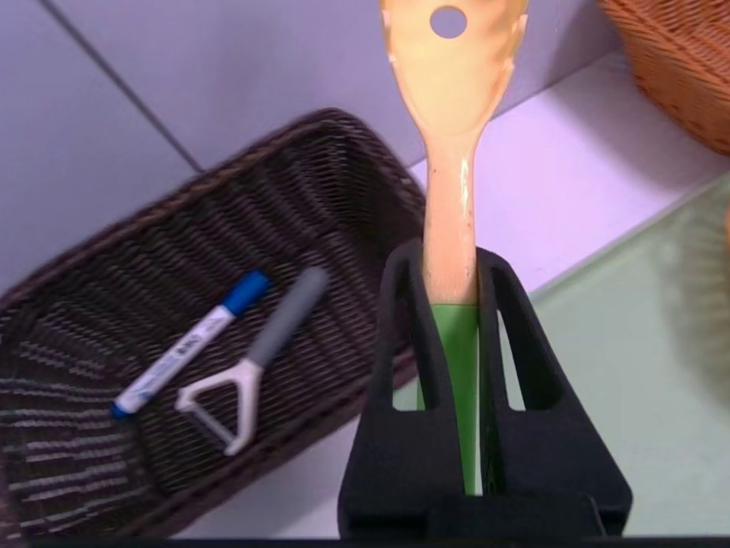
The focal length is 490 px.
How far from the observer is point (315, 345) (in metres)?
0.378

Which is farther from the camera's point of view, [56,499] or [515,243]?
[515,243]

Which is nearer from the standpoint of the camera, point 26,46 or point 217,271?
point 26,46

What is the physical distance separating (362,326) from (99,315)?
7.58 inches

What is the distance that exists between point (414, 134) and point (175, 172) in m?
0.191

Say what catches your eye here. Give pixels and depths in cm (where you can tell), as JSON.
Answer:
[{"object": "marker", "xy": [189, 346], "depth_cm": 38.9}, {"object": "dark basket", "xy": [37, 426], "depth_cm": 32.7}, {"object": "yellow spatula", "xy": [450, 114]}]

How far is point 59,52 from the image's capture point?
25.7cm

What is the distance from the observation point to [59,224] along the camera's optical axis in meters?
0.331

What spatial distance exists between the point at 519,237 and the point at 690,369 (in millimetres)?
151

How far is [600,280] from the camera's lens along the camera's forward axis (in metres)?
0.342

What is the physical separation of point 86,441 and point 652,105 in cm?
50.7

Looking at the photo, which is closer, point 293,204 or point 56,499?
point 56,499

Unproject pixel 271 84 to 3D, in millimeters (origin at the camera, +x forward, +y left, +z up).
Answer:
(322, 59, 122)

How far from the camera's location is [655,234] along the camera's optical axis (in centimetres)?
34.5

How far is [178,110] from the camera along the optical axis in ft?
1.007

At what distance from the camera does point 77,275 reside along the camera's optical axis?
34.7 centimetres

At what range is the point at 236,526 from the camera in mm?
347

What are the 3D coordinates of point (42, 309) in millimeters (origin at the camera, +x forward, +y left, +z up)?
(352, 218, -24)
